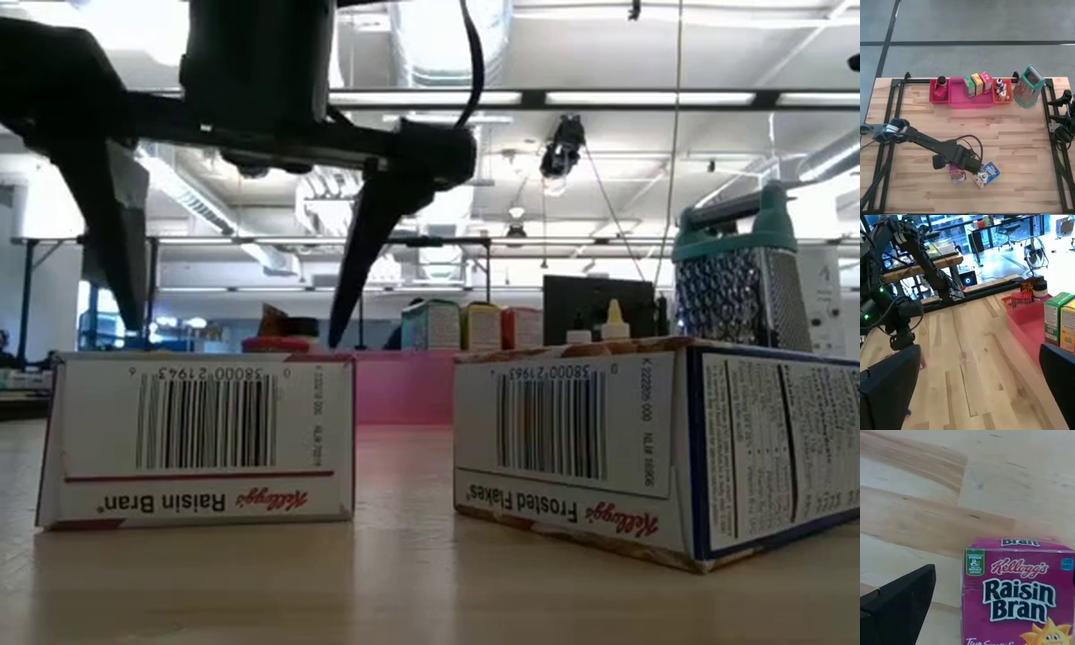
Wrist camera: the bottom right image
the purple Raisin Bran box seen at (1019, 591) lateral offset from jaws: 1.0 cm right
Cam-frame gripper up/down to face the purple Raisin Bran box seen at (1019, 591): Down
